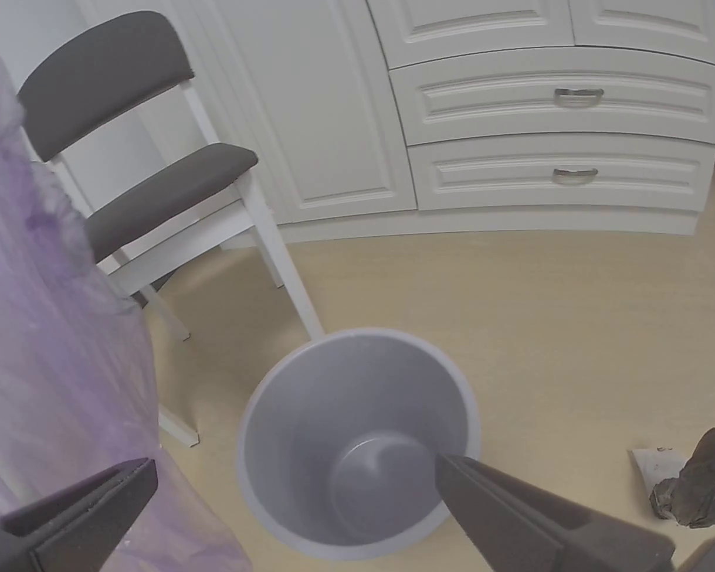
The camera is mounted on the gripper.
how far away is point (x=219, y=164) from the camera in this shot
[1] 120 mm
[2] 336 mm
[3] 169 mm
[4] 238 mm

2

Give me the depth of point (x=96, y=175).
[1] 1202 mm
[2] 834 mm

2

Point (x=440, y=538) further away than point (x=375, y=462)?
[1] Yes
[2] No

2

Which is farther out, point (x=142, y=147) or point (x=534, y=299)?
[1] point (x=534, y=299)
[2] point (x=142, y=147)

2

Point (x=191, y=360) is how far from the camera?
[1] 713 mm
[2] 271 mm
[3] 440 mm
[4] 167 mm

1

